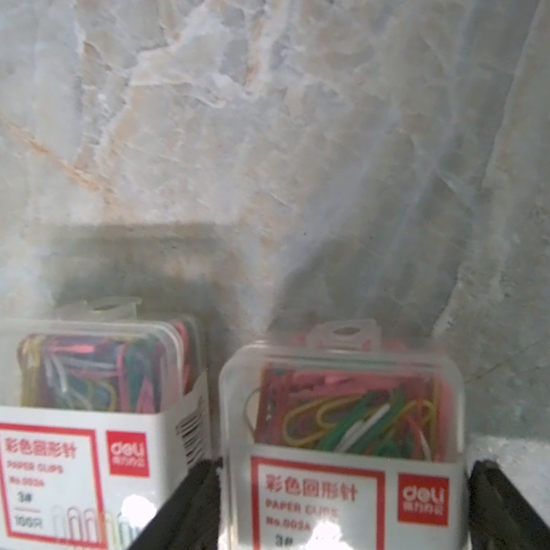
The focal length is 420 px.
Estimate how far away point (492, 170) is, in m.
0.10
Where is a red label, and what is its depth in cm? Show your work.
Pixel: (424, 497)
Edges: (397, 497), (448, 502)
Apparent size = √((448 − 397)² + (502 − 497)²) = 51 px
Actual size ≈ 1.0 cm
Distance = focal length × actual size ÷ apparent size = 420 × 1.0 ÷ 51 = 8.2 cm
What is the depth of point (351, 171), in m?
0.10
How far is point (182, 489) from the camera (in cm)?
8.6
